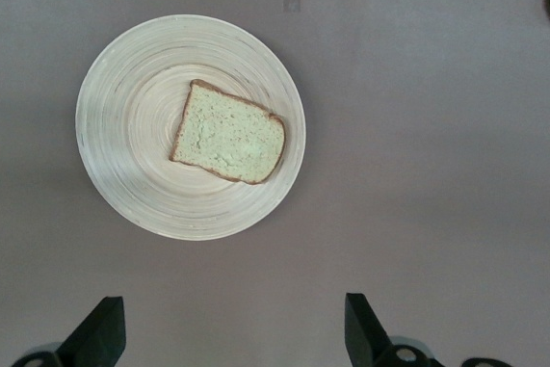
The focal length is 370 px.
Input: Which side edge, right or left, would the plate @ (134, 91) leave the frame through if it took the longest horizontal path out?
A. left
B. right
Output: B
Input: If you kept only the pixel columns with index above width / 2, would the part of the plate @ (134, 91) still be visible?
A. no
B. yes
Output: A
